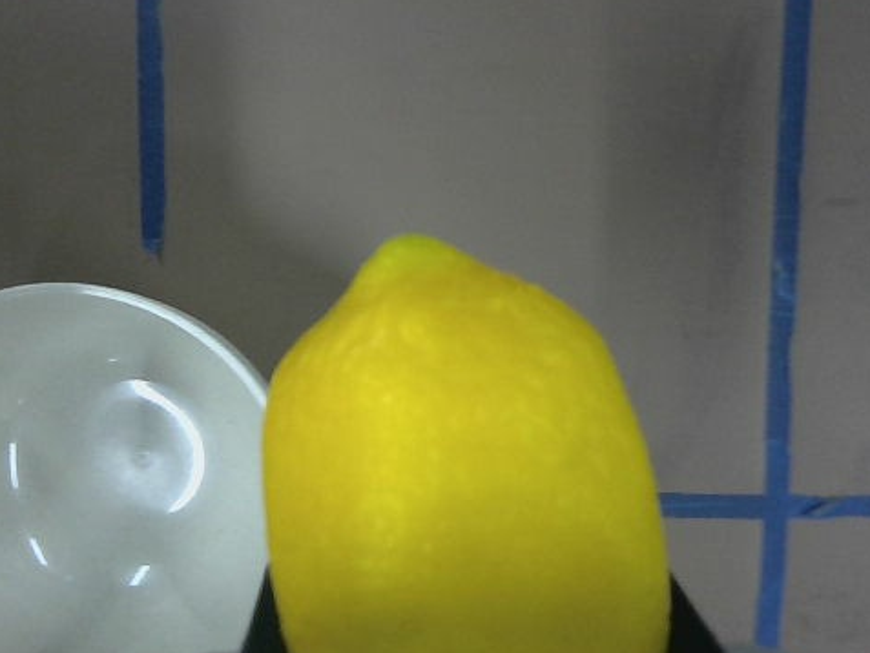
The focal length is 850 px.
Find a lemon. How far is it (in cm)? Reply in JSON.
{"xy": [467, 542], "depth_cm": 13.4}
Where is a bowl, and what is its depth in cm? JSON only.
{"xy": [51, 491], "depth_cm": 34.0}
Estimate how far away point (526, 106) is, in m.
0.322
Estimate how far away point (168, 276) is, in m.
0.336
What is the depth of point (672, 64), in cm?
31.9
